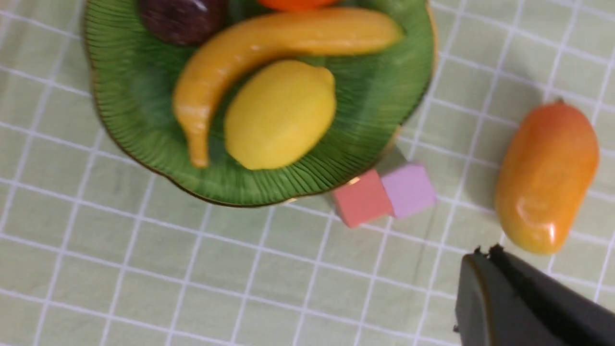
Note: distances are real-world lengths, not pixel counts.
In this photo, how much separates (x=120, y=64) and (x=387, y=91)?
198mm

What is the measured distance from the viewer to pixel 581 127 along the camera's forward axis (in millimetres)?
313

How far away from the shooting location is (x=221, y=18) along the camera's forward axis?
0.31 m

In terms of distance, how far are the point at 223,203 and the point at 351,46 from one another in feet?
0.47

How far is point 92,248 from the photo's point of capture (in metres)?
0.34

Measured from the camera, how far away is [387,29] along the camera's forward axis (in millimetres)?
315

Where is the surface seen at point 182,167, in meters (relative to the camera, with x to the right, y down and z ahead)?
(-0.096, -0.009, 0.312)

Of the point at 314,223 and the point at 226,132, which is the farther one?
the point at 314,223

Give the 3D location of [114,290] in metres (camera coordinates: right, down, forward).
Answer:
(-0.156, 0.085, 0.337)

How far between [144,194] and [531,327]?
1.023ft

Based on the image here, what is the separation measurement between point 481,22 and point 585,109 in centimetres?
11.5

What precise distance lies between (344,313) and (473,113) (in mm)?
194

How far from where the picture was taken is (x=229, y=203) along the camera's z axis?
0.31m

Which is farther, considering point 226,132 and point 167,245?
point 167,245

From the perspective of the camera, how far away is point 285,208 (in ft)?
1.14

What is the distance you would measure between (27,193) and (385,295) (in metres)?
0.29

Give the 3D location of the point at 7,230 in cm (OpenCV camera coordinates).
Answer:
(-23.3, 3.8, 33.0)

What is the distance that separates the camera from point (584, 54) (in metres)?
0.37

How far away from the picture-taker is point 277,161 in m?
0.30

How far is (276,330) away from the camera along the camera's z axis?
0.35 m
